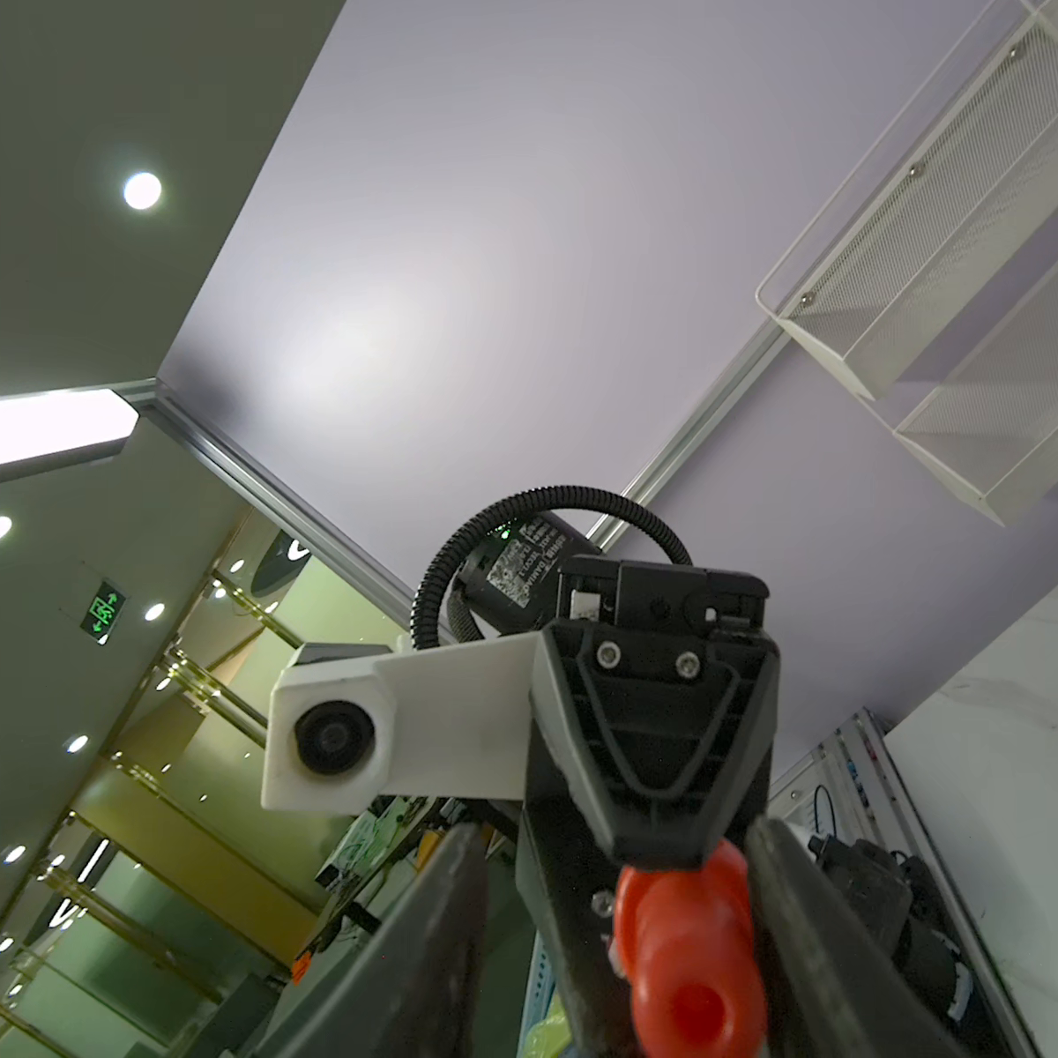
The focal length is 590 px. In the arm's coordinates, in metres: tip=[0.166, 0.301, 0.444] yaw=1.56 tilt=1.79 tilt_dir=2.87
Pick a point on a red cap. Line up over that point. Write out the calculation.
Red cap: at (683, 912)
Where the gripper would land: (661, 895)
Offset right in the picture ≈ 0.002 m
Offset up in the picture ≈ -0.005 m
Picture right, in the arm's axes = (cos(yaw), sin(yaw)) = (cos(1.56), sin(1.56)) = (0.011, 1.000)
Picture up, in the arm's axes = (-sin(yaw), cos(yaw)) = (-1.000, 0.011)
Move = offset right × picture right + offset up × picture up = 0.002 × (0.011, 1.000) + (-0.005) × (-1.000, 0.011) = (0.005, 0.002) m
Goal = tip + move = (0.166, 0.301) + (0.005, 0.002) = (0.171, 0.303) m
Distance to move = √(0.005² + 0.002²) = 0.005 m
Already lined up (within 0.02 m)? 0.005 < 0.02, so yes
